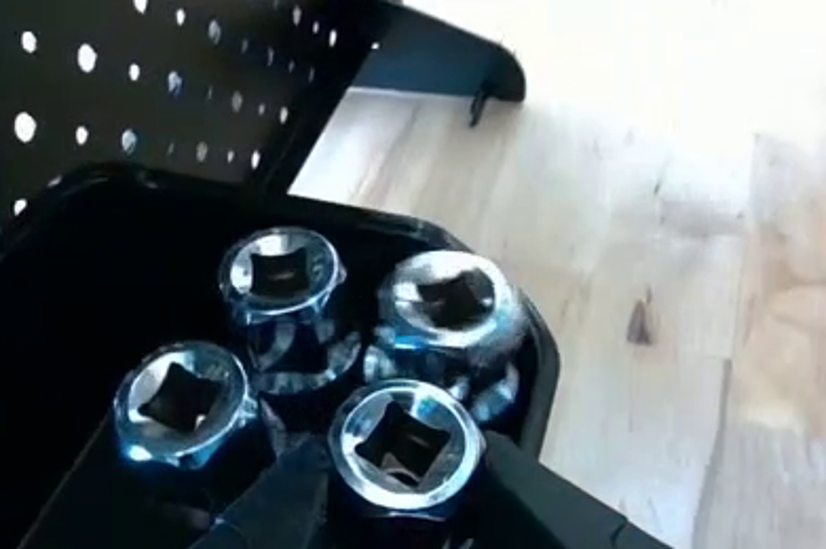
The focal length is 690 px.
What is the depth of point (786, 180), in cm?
24.2
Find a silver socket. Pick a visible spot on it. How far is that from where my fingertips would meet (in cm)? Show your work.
Where the fingertips would meet: pixel (412, 469), depth ≈ 11.0 cm
Silver socket: pixel (282, 273), depth ≈ 12.4 cm
Ahead = object depth - fingertip depth = 12.4 - 11.0 = 1.4 cm
Right of the fingertips ≈ -2.2 cm
Down from the fingertips ≈ -3.3 cm
Total distance = sqrt(ahead^2 + right^2 + down^2) = sqrt(1.4^2 + (-2.2)^2 + (-3.3)^2) = 4.2 cm
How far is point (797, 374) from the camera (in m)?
0.201
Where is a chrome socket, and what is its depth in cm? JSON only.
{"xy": [408, 442], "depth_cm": 10.2}
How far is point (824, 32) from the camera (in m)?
0.280
